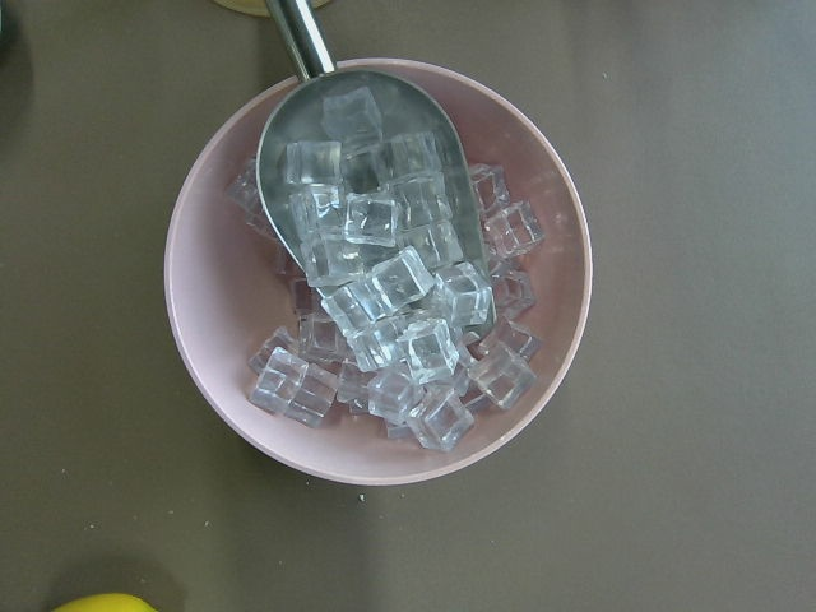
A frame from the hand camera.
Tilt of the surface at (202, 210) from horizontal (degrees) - 76 deg
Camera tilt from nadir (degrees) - 3 deg
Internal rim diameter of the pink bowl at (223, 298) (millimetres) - 190 mm
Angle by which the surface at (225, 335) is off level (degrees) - 74 deg
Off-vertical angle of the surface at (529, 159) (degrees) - 12 deg
